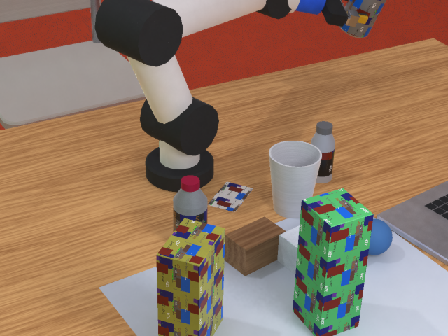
| depth order the cup near x=292, y=178 vs the box near x=331, y=262 - farther | cup |
| 3D distance between the box near x=331, y=262 and the cup near x=292, y=178 (cm) | 30 |
| direct distance the block near x=253, y=246–pixel x=362, y=31 (cm) | 72 |
